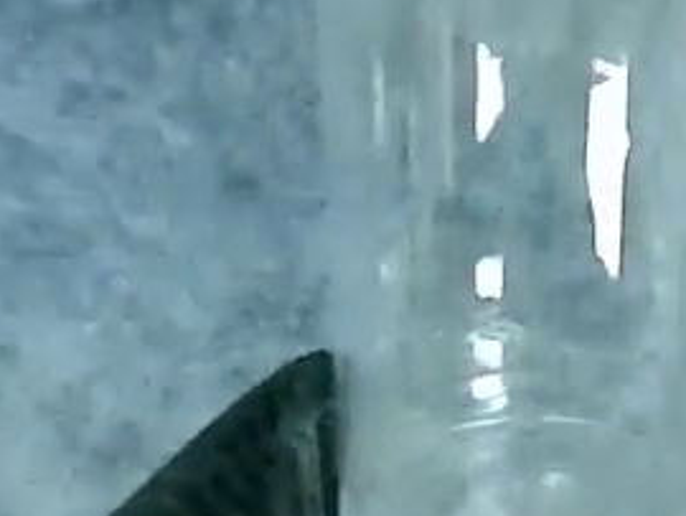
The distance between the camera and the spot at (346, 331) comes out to 0.133 m.
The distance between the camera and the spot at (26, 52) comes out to 0.129 m.
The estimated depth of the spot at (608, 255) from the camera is 0.124 m.
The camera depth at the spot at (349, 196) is 0.130 m.
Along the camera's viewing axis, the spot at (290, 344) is 0.139 m out.
